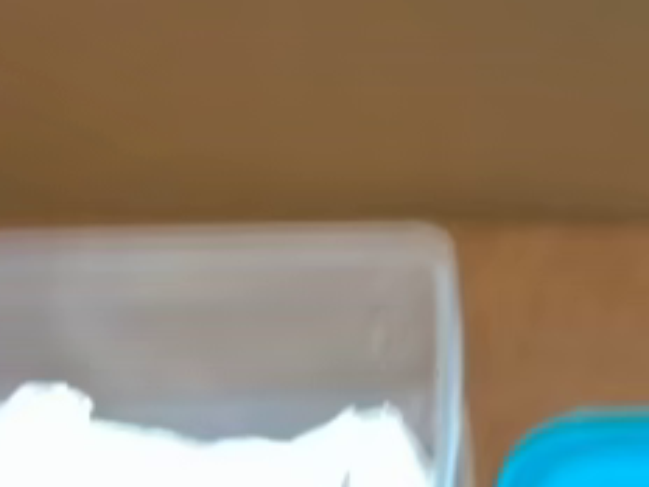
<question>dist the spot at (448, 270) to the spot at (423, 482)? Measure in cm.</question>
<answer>9.6 cm</answer>
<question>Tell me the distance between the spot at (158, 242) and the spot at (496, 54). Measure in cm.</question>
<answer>22.3 cm</answer>
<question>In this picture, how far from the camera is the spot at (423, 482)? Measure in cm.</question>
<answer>39.6 cm</answer>
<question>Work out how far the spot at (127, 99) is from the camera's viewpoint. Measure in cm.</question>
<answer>59.6 cm</answer>
